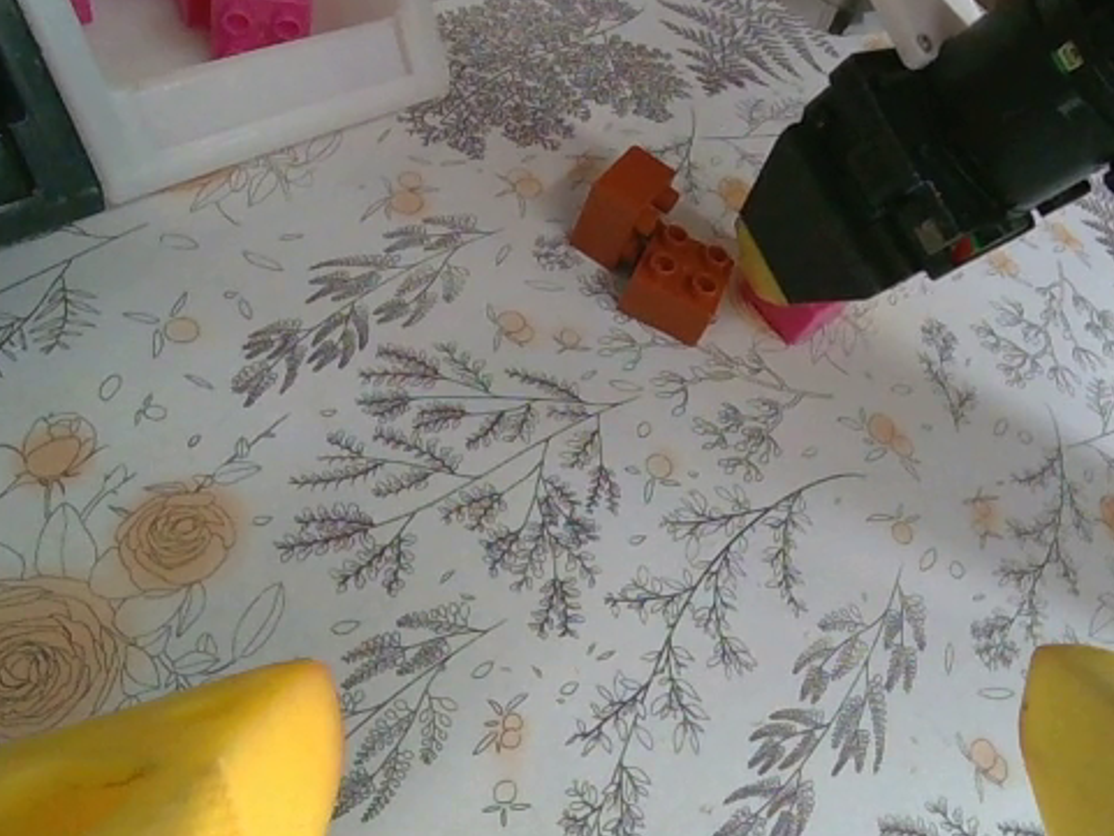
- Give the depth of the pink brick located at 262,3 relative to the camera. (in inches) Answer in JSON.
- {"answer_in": 12.0}
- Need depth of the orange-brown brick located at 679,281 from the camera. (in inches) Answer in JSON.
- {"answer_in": 12.5}
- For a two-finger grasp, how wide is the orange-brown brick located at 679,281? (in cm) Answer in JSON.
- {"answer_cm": 3.2}
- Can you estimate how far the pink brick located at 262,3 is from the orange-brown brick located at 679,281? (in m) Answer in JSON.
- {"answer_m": 0.171}
